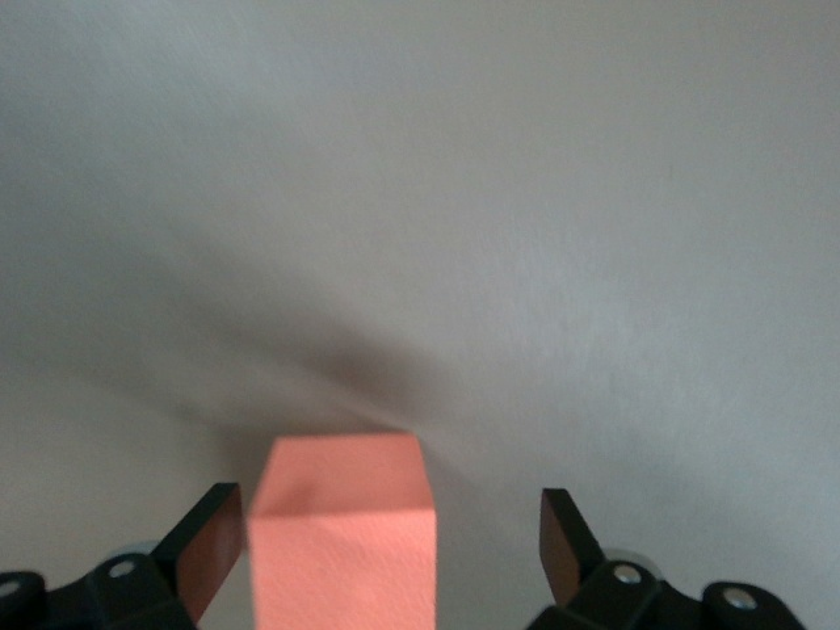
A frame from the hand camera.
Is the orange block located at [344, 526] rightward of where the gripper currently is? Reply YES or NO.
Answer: NO
